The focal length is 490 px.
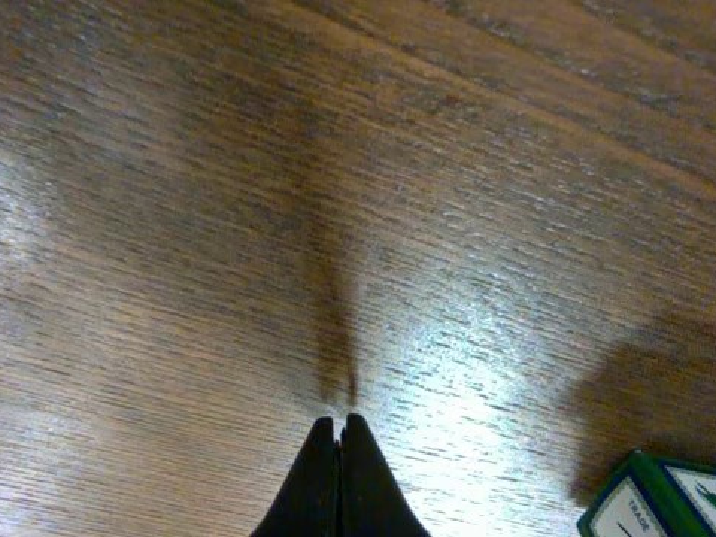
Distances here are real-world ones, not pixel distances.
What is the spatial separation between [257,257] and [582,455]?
0.083 metres

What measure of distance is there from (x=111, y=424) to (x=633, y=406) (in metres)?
0.109

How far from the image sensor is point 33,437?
10.6 cm

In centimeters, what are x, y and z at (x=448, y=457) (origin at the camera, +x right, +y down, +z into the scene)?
(2.0, 4.2, 10.7)

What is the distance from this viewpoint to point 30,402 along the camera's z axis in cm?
10.0

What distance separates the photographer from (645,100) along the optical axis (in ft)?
0.214

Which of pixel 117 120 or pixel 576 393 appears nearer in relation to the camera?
pixel 117 120

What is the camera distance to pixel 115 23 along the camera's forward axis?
0.060m

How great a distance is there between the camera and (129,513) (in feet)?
0.401

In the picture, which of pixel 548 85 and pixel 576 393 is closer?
pixel 548 85

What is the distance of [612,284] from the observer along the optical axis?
0.082m

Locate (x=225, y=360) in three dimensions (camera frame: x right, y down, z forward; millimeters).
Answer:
(-25, 18, 92)

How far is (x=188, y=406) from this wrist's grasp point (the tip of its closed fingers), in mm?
32

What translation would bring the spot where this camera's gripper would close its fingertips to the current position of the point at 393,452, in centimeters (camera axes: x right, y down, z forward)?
(1.1, 0.7, 1.2)

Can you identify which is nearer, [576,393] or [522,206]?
[522,206]

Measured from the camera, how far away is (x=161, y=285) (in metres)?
0.083

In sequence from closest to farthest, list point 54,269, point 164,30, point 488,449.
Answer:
point 164,30 < point 54,269 < point 488,449

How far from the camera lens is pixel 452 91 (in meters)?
0.065

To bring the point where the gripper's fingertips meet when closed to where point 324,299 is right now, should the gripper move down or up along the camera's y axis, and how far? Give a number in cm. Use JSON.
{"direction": "up", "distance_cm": 2.9}

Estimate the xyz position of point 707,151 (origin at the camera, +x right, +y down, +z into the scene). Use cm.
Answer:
(4.9, -1.6, 6.9)

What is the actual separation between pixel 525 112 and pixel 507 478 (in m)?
0.083

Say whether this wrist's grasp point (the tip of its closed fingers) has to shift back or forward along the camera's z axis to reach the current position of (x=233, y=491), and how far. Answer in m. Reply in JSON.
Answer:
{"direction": "forward", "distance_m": 0.021}

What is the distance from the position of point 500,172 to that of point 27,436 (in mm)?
114

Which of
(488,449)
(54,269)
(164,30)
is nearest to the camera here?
(164,30)

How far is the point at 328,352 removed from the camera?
0.298ft

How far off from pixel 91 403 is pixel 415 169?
0.271 ft
